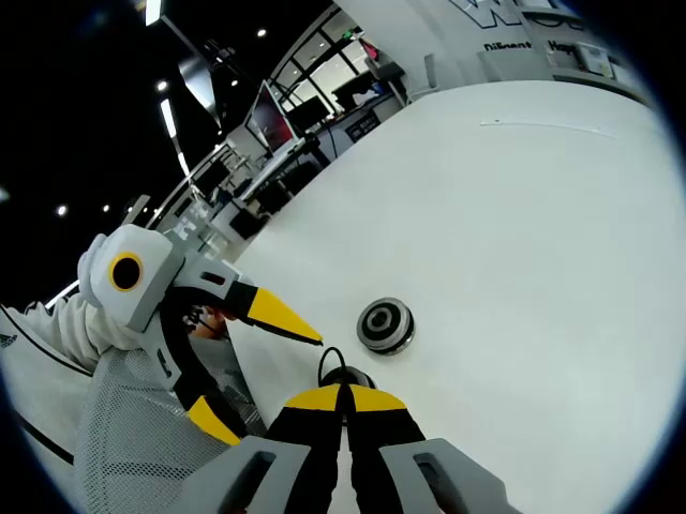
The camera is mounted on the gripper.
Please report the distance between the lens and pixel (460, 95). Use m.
0.533 meters
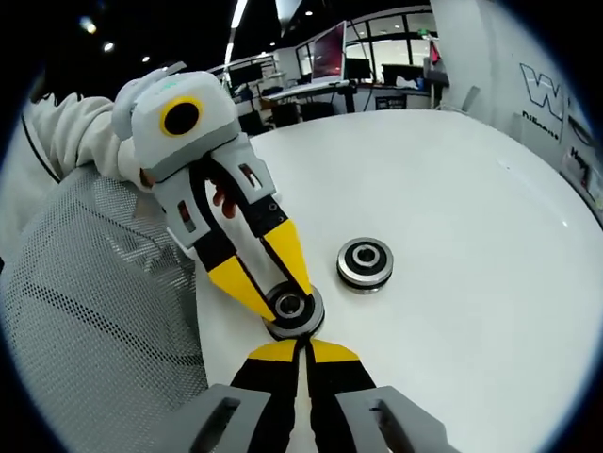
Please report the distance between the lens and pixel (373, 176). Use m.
0.247 meters
